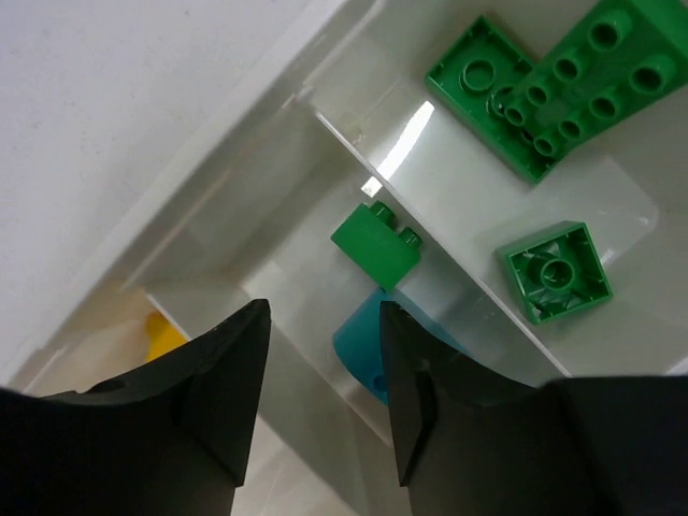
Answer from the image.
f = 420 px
The distance from the fingertips to the green lego at (553, 266) is 0.094 meters.
